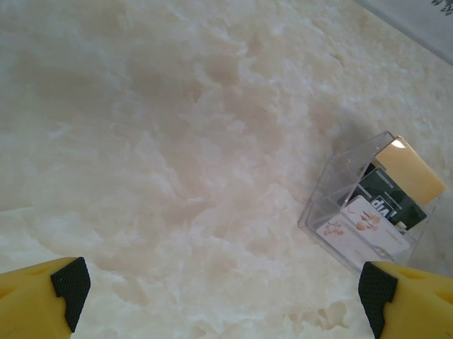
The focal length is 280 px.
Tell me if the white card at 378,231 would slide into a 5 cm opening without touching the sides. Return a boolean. true
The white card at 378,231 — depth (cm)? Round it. 28
